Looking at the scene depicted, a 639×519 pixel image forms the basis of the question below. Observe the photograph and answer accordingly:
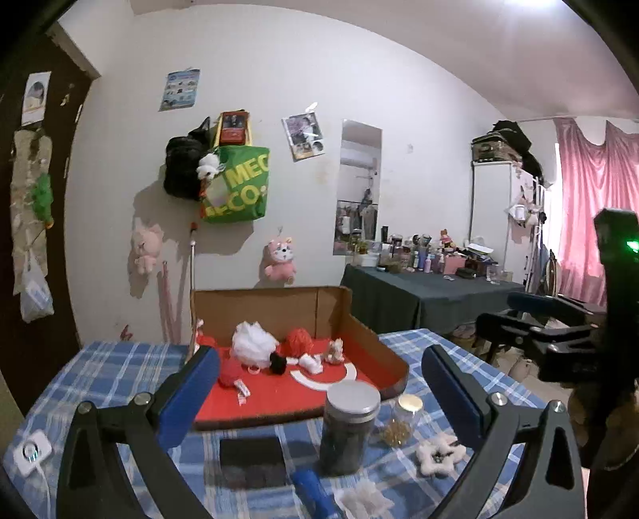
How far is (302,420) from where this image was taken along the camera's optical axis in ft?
1.038

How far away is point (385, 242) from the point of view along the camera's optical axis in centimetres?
156.3

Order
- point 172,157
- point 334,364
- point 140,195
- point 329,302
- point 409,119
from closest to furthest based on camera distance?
point 334,364, point 329,302, point 172,157, point 140,195, point 409,119

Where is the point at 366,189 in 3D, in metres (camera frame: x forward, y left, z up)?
(1.474, -0.298, 0.563)

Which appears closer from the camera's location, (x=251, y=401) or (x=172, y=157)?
(x=251, y=401)

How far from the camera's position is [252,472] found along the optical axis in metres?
0.188

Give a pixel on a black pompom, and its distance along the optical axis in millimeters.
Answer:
(278, 363), 435 millimeters

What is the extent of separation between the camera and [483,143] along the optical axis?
5.111 feet

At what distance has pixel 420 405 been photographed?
0.900 ft

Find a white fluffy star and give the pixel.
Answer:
(439, 456)

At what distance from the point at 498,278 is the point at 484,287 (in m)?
0.273

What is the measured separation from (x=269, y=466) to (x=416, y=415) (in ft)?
0.638

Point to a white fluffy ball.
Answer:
(253, 344)

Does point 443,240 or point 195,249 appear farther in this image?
point 443,240

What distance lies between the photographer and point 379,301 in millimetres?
1184

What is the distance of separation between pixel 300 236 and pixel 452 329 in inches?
38.08

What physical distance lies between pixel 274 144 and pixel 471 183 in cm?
173.5

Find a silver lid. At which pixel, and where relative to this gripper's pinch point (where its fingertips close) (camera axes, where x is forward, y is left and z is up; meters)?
(353, 397), offset (0.098, -0.034, -0.088)

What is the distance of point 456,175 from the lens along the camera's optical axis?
5.648 feet

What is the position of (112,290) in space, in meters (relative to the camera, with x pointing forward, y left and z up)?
(1.060, 1.230, -0.075)

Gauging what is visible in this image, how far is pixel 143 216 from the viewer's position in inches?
41.57

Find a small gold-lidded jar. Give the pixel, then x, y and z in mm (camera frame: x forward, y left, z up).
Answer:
(404, 418), at (269, -110, -186)

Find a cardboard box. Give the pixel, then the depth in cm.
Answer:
(358, 331), 53.5 cm
